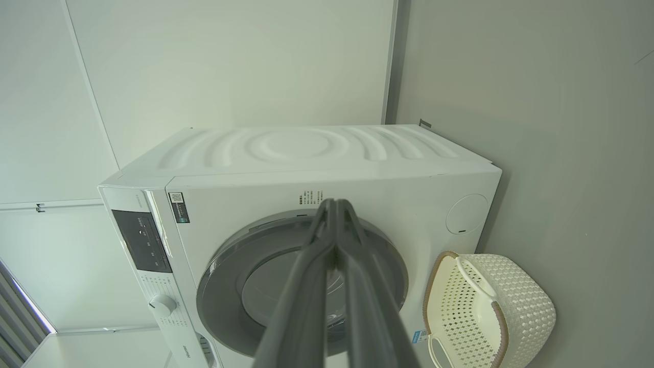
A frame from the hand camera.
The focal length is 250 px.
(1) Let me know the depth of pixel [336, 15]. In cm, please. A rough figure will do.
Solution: 82 cm
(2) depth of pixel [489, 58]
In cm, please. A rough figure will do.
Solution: 56 cm
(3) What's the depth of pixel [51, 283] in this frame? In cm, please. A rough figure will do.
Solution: 106 cm
